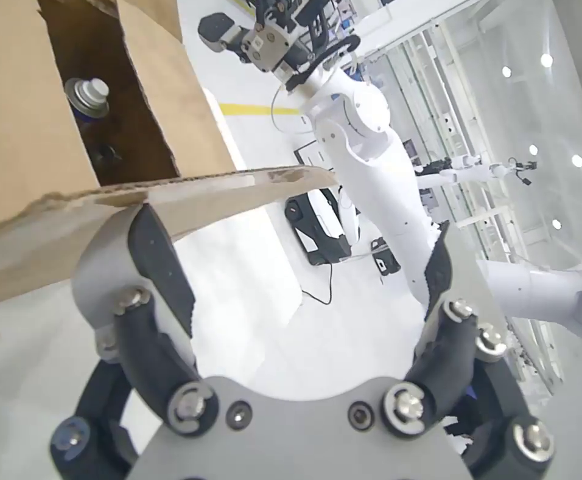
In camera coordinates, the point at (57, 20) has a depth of 247 millimetres.
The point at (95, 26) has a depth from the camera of 271 millimetres.
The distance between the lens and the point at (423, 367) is 73 millimetres.
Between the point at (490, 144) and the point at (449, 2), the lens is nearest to the point at (449, 2).
